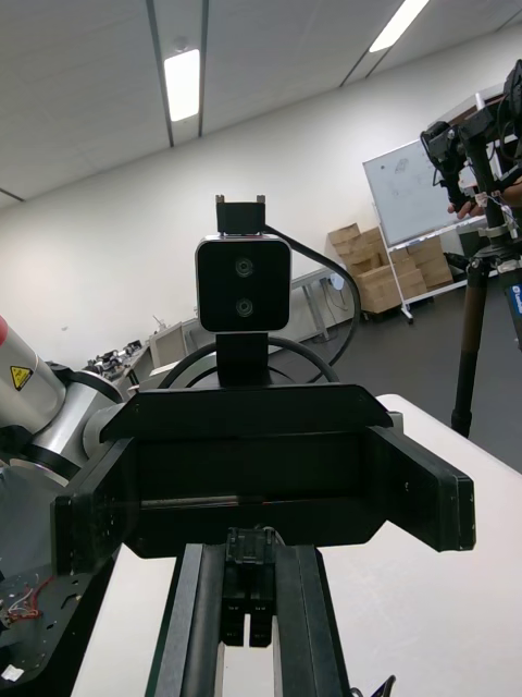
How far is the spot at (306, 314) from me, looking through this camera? 5.19 meters
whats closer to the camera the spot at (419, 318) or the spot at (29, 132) the spot at (29, 132)
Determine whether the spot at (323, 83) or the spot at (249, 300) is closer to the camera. the spot at (249, 300)
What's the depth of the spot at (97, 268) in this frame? 4.97 meters
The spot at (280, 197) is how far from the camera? 5.00 meters
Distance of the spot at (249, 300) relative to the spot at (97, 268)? 5.20 meters
